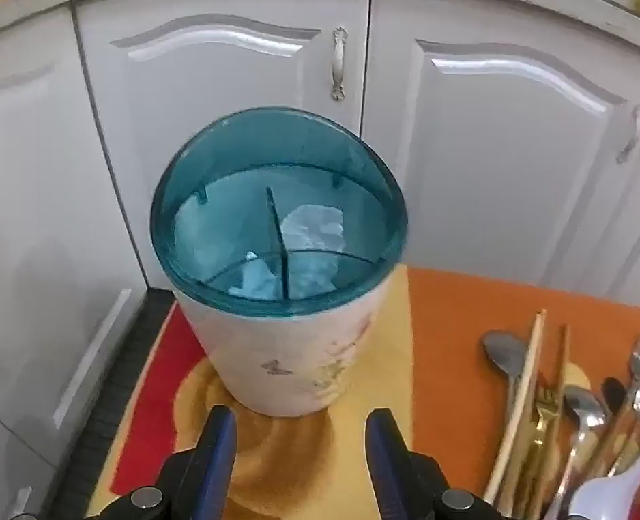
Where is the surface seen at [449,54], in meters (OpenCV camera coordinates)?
(0.173, -0.280, 0.498)

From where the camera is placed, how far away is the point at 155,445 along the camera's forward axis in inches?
8.68

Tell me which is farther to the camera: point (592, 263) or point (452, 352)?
point (592, 263)

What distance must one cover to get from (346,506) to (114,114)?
0.686 meters

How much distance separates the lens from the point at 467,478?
21.3 centimetres

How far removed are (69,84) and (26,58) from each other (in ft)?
0.363

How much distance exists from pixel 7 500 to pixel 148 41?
74.9 centimetres

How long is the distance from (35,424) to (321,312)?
0.647 metres

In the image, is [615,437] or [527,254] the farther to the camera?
[527,254]

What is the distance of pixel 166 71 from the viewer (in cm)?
57.1

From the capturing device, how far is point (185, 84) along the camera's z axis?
585 mm

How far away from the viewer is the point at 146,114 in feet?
2.059

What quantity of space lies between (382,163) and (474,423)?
0.551 ft

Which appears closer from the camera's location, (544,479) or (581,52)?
(544,479)

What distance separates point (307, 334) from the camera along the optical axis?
0.170 m

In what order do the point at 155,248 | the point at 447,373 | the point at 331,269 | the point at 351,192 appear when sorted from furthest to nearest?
the point at 447,373, the point at 351,192, the point at 331,269, the point at 155,248

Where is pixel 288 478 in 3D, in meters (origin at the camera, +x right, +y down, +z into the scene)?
(-0.017, 0.121, 0.212)

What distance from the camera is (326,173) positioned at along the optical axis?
9.16 inches

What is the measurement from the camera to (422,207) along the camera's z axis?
67.3 centimetres

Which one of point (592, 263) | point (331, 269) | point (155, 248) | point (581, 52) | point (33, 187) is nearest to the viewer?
point (155, 248)

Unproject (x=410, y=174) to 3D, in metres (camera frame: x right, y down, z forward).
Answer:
(0.140, -0.135, 0.636)

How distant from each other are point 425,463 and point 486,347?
8.44 inches

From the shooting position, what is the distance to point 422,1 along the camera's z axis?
45.6cm
